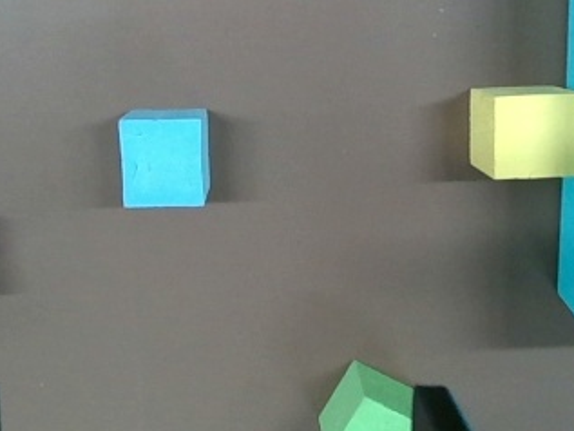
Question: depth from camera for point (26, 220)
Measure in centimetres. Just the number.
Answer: 55.2

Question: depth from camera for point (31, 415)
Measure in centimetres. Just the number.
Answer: 59.8

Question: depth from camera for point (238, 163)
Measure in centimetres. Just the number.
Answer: 54.7

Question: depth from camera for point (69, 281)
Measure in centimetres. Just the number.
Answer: 56.7

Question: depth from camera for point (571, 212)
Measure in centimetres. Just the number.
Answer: 54.0

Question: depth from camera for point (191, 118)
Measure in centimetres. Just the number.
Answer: 48.1

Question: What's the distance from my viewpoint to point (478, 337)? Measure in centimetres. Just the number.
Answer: 59.4

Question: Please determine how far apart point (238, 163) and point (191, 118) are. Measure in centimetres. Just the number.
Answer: 7.6

